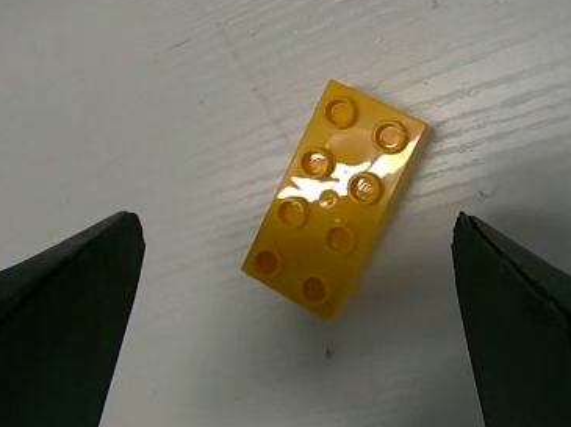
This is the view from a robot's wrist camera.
Width of the orange-yellow eight-stud plastic brick please. Report lengths in centimeters.
=> 3.3 cm
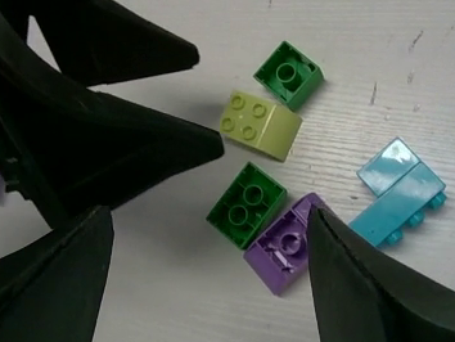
Width of the lime green brick at (x=262, y=125) please. Report lengths in centimeters.
=> 3.3 cm
